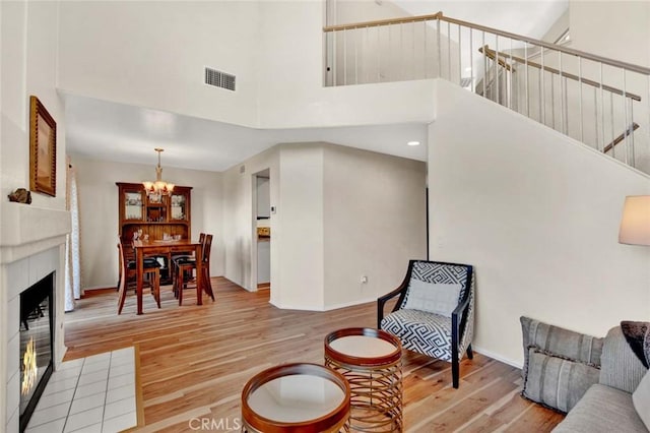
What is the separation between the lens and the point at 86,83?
8.78 ft

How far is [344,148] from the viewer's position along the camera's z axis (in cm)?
447

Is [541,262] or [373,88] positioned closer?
[541,262]

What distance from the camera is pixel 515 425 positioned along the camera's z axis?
5.99 ft

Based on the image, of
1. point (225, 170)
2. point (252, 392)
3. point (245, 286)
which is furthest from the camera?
point (225, 170)

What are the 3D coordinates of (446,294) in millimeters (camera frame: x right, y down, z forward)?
(1112, 712, 2711)

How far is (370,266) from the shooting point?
15.4ft

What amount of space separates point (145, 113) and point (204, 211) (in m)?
3.66

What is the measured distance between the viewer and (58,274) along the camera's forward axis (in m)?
2.70

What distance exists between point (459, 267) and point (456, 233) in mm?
375

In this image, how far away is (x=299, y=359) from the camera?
2.71 m

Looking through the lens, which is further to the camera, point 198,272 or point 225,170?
point 225,170

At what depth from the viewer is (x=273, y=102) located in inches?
141

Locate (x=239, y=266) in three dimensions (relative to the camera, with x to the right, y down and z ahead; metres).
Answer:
(-1.68, 0.98, 5.80)

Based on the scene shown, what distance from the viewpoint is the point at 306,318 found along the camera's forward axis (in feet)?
12.6

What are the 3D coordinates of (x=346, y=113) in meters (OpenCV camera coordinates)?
(0.25, -1.20, 3.45)

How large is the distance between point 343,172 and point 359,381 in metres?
3.13

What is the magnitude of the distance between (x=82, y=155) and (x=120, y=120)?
258 cm

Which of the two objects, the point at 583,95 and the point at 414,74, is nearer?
the point at 583,95

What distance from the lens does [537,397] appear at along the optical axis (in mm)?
2008

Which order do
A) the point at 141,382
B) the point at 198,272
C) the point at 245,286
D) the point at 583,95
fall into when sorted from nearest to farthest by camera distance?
the point at 141,382 < the point at 583,95 < the point at 198,272 < the point at 245,286

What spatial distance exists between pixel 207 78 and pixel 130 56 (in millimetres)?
723

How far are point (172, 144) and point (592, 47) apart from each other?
5.66 meters
